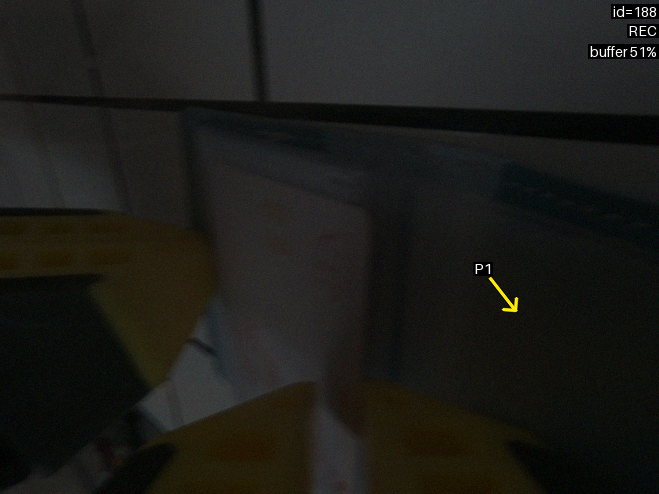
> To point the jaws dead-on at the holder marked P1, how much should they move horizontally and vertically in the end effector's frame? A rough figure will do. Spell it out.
right: thirty-one millimetres and up: thirty millimetres
